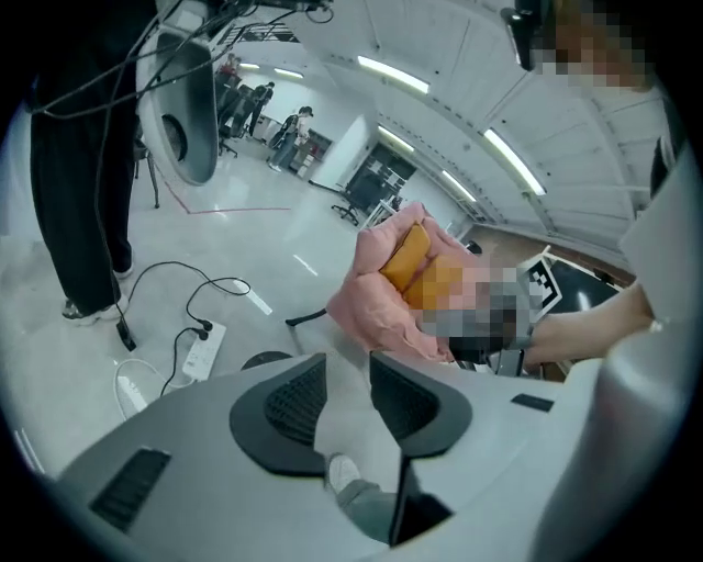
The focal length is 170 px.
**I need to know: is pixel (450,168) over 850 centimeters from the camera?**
no

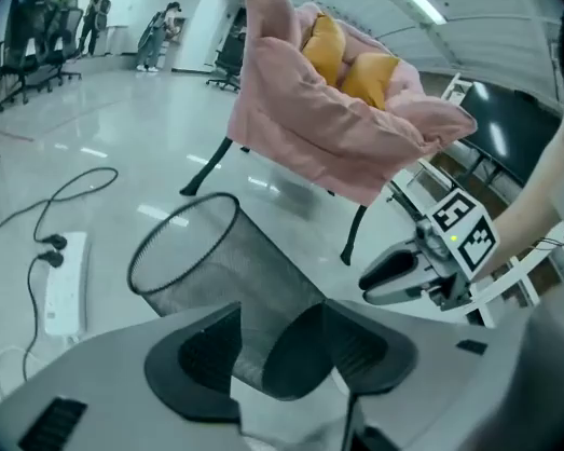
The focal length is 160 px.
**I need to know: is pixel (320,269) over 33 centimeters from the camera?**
yes

